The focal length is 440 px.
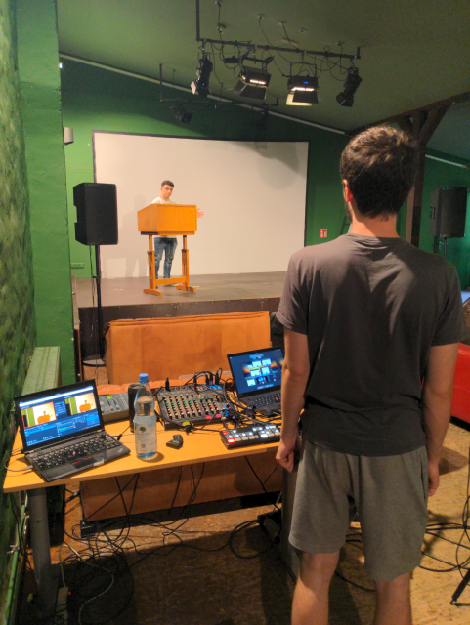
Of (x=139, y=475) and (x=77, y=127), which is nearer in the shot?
(x=139, y=475)

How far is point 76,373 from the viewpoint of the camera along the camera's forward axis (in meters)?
3.05

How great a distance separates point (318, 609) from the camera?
1.23 m

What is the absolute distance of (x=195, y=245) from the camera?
8133 millimetres

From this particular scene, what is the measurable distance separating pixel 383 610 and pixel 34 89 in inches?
112

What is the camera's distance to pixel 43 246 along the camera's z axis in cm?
259

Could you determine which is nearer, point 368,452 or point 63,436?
point 368,452

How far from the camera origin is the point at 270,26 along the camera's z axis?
5.00 meters

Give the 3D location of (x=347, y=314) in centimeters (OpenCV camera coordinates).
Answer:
(28, 1, 111)

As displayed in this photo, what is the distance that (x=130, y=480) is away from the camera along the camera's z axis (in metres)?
2.20

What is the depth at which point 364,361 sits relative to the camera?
1128mm

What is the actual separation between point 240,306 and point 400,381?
11.4 feet

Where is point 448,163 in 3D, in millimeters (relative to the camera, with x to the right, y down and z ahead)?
(4360, -3050, 9047)

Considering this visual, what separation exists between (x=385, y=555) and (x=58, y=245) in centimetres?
229

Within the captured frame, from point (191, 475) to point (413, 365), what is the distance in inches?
59.7

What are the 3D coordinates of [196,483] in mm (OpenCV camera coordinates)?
(-201, 902, 2326)

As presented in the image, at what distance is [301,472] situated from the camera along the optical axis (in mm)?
1234

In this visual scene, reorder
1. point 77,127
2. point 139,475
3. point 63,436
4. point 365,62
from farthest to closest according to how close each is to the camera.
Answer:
point 77,127 > point 365,62 > point 139,475 > point 63,436

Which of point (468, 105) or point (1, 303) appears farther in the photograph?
point (468, 105)

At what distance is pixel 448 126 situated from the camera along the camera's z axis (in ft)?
23.8

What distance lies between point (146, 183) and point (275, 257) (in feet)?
9.21

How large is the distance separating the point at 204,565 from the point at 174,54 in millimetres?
6594

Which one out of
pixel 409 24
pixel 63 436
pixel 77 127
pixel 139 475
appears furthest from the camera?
pixel 77 127
